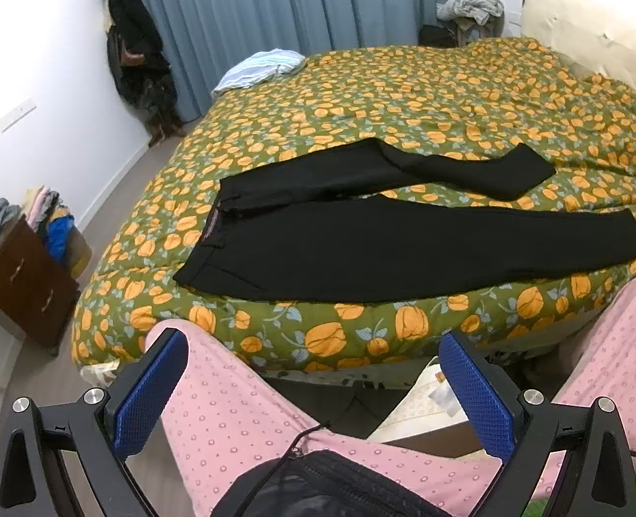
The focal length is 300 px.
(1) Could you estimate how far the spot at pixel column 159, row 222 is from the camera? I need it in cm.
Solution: About 66 cm.
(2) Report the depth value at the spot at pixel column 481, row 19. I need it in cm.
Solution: About 150 cm.
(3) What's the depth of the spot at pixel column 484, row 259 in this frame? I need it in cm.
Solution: About 41 cm.
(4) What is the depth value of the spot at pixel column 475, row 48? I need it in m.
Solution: About 1.27 m.
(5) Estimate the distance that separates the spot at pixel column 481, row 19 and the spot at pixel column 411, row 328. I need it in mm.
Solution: About 2464 mm.
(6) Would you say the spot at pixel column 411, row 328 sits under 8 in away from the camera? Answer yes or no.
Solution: No.
